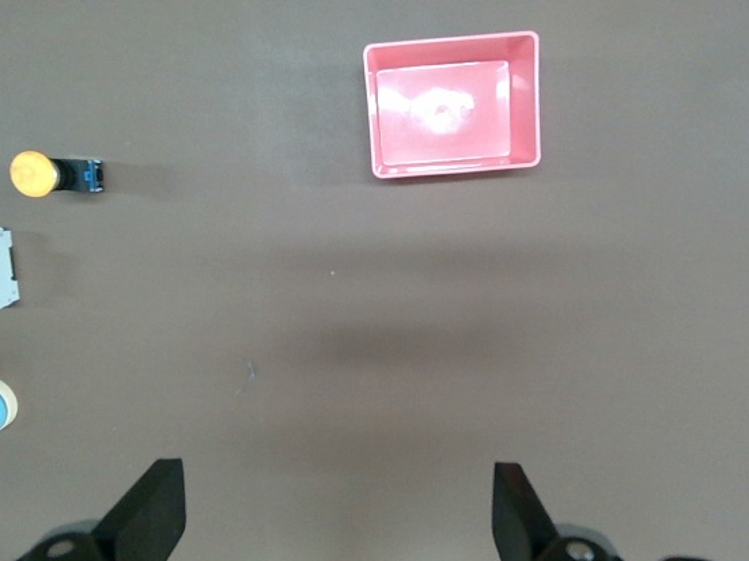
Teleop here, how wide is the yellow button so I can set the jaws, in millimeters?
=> 40 millimetres.
